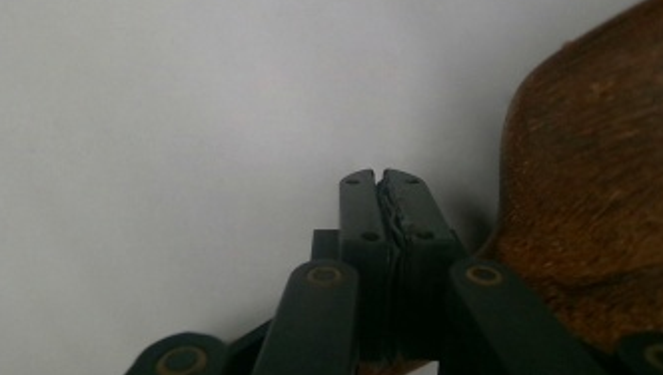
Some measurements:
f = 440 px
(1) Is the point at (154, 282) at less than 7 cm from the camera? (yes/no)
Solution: No.
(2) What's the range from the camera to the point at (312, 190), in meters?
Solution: 0.124 m.
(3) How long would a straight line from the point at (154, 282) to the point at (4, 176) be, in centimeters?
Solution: 5.6 cm.
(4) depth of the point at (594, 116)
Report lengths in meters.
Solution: 0.071 m.
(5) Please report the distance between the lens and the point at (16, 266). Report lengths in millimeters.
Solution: 134 mm.
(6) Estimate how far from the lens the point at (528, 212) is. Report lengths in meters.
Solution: 0.077 m.
